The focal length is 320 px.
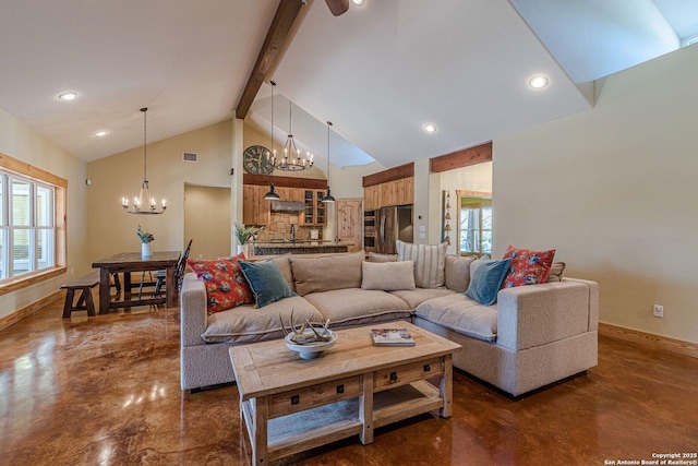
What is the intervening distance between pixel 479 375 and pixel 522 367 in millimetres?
334

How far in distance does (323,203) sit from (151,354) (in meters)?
6.49

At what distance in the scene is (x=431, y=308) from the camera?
9.14 ft

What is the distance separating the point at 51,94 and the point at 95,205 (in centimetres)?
383

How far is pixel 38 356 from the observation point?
9.30 feet

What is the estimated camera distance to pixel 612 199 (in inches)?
132

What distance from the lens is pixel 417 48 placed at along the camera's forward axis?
3.58 m

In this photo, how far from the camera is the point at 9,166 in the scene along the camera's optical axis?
3.60m

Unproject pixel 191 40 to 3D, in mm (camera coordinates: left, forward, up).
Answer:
(1736, 3484, 2114)

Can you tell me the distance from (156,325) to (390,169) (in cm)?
493

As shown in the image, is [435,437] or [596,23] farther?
[596,23]

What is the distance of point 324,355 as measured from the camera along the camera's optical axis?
1778 mm

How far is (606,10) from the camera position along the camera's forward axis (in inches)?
136

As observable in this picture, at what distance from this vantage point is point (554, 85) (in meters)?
3.36

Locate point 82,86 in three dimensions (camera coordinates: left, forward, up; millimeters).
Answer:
(2899, 3439, 1589)

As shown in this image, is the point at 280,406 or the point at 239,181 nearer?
the point at 280,406

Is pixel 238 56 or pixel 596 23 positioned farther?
pixel 238 56

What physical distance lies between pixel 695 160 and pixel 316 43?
164 inches

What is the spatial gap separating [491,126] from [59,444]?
5.04 metres

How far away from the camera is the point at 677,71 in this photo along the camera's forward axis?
2.92 m

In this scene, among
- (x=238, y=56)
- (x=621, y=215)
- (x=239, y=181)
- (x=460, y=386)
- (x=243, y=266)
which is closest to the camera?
(x=460, y=386)

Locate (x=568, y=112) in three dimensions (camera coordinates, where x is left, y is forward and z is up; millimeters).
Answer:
(-2518, 3625, 1375)

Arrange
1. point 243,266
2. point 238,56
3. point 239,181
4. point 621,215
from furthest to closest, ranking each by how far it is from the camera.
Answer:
point 239,181, point 238,56, point 621,215, point 243,266
